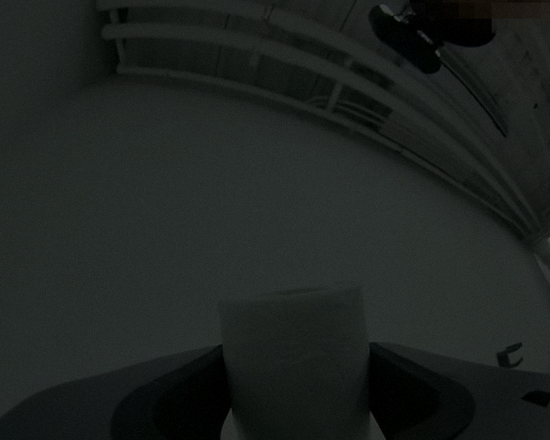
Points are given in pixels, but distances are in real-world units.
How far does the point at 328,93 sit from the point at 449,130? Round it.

91 cm

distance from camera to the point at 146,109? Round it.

77 cm

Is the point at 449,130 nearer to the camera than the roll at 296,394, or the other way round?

the roll at 296,394

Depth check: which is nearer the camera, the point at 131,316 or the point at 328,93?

the point at 131,316

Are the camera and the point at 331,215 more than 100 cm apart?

no

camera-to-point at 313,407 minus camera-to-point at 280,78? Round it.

-118 cm

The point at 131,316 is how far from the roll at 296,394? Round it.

37 cm

